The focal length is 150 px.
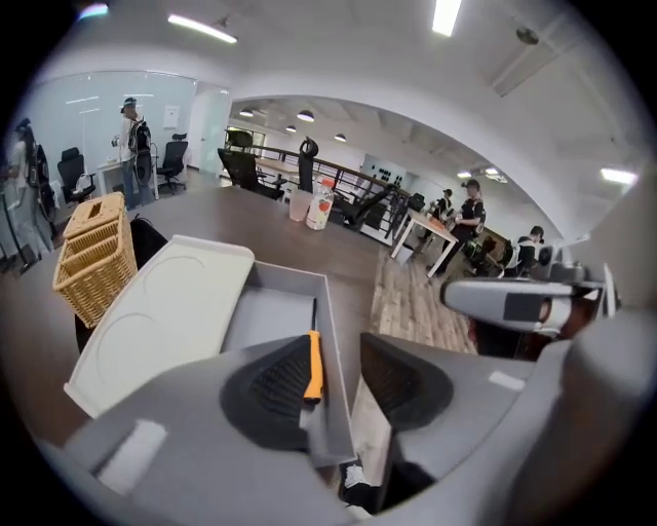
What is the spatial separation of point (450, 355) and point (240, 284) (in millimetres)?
201

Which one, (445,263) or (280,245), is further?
(445,263)

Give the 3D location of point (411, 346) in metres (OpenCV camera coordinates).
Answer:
(0.043, 0.045, 0.071)

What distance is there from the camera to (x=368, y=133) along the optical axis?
317.4cm

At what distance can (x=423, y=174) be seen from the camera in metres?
3.375

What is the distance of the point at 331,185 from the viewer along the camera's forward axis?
0.461 metres

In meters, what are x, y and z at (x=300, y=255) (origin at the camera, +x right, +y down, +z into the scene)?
(-0.077, -0.016, 0.372)

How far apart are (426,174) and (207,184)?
5.169m

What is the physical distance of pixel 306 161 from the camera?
116.9 cm

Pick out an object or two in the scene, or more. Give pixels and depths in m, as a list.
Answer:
- grey container [270, 274]: 0.232 m

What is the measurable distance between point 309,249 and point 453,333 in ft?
6.401

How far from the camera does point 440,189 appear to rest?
3.444 metres

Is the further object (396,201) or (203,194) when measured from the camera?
(396,201)

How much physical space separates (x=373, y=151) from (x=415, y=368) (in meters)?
4.566

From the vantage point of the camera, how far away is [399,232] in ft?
10.147

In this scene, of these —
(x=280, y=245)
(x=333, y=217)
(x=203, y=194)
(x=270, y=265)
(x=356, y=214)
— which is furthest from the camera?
(x=356, y=214)

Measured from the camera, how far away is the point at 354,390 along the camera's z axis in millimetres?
168

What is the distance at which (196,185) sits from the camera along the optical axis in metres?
2.346
